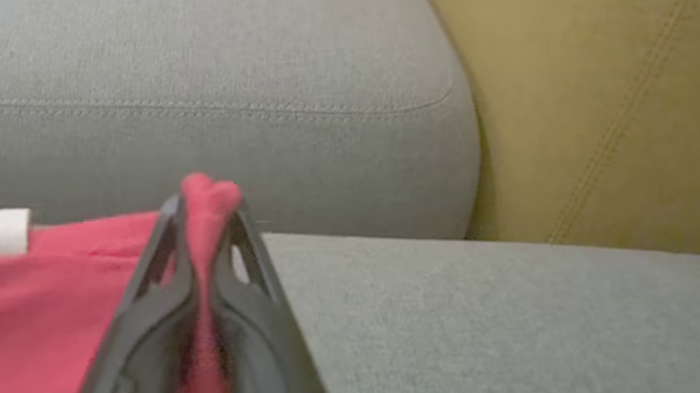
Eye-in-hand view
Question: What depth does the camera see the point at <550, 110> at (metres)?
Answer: 0.444 metres.

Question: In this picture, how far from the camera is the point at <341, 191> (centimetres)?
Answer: 44.9 centimetres.

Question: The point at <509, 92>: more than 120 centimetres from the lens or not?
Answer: No.

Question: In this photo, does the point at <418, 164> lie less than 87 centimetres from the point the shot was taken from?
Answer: Yes.

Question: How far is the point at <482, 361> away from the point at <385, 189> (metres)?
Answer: 0.226 metres.

